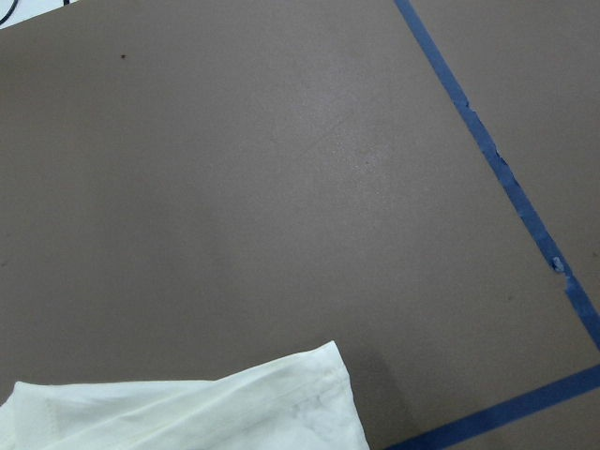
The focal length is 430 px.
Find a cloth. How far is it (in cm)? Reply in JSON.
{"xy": [291, 402], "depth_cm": 23.8}
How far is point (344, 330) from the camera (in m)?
0.250
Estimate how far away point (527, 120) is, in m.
0.282
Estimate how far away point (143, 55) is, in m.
0.339
